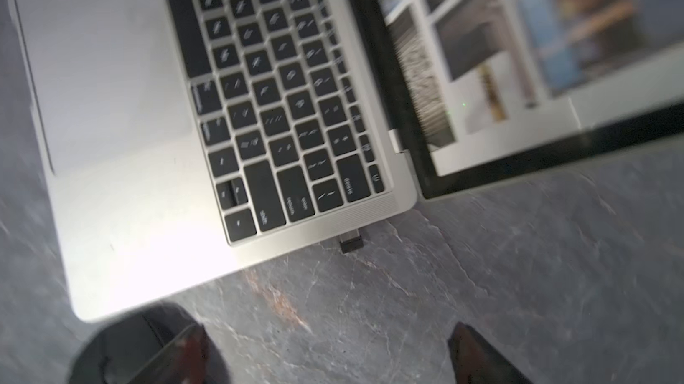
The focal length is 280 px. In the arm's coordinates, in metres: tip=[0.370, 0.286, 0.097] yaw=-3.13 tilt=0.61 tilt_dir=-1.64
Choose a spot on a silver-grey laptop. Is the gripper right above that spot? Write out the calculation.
Silver-grey laptop: at (278, 87)
Going straight down, the gripper lands at: (320, 289)
Gap right in the picture ≈ -0.029 m
Gap up in the picture ≈ 0.121 m
Picture right, in the arm's axes = (cos(yaw), sin(yaw)) = (cos(-3.13), sin(-3.13)) = (-1.000, -0.012)
Picture up, in the arm's axes = (-sin(yaw), cos(yaw)) = (0.012, -1.000)
Move = gap right × picture right + gap up × picture up = -0.029 × (-1.000, -0.012) + 0.121 × (0.012, -1.000) = (0.030, -0.121) m
Goal = tip + move = (0.370, 0.286) + (0.030, -0.121) = (0.400, 0.165) m
Length of the move = √(0.030² + (-0.121)²) = 0.125 m
Lined up (within 0.02 m)? 0.125 ≥ 0.02, so no
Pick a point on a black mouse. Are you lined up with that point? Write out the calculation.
Black mouse: at (122, 348)
Going straight down, the gripper lands at: (320, 289)
Gap right in the picture ≈ -0.109 m
Gap up in the picture ≈ -0.025 m
Picture right, in the arm's axes = (cos(yaw), sin(yaw)) = (cos(-3.13), sin(-3.13)) = (-1.000, -0.012)
Picture up, in the arm's axes = (-sin(yaw), cos(yaw)) = (0.012, -1.000)
Move = gap right × picture right + gap up × picture up = -0.109 × (-1.000, -0.012) + (-0.025) × (0.012, -1.000) = (0.109, 0.026) m
Goal = tip + move = (0.370, 0.286) + (0.109, 0.026) = (0.479, 0.312) m
Length of the move = √(0.109² + 0.026²) = 0.112 m
Lined up (within 0.02 m)? 0.112 ≥ 0.02, so no
